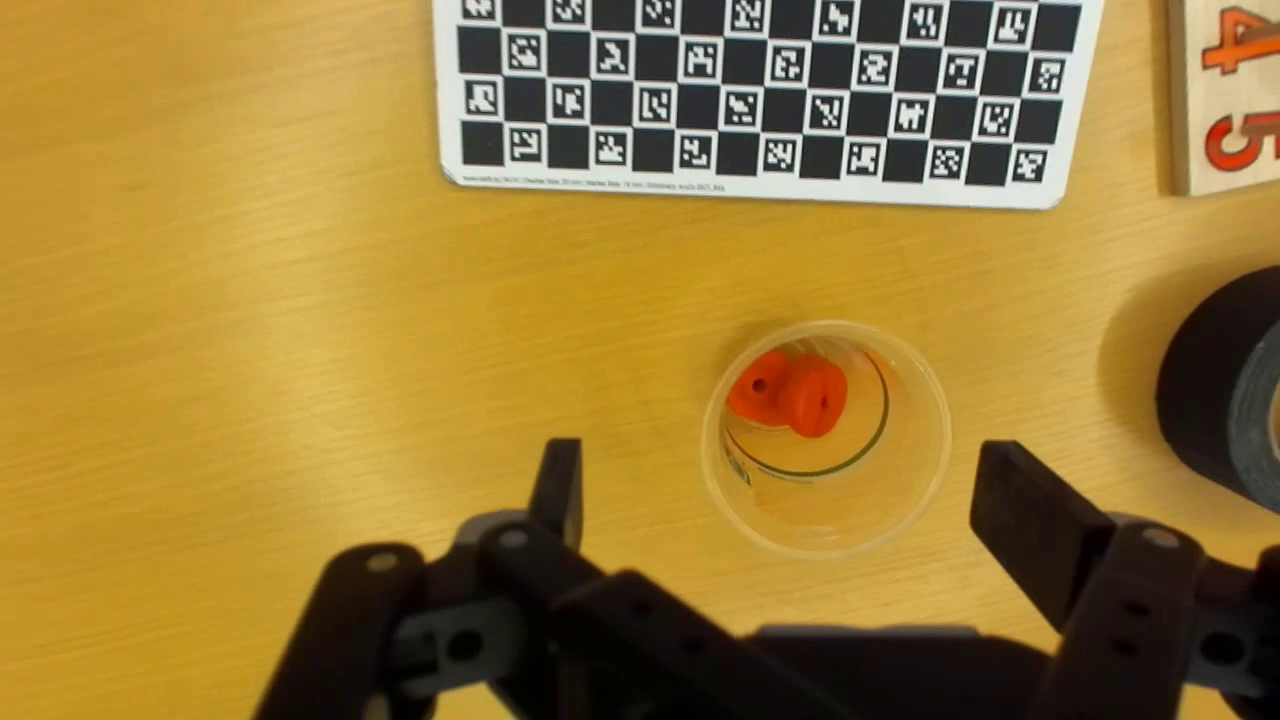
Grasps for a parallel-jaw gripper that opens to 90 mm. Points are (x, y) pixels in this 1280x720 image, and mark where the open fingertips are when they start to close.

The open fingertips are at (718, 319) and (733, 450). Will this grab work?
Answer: No

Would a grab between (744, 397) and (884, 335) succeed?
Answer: No

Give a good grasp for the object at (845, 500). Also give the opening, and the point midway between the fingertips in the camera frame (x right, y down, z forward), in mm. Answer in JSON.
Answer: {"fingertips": [[692, 459], [849, 381]], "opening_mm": 90, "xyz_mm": [65, 29, 377]}

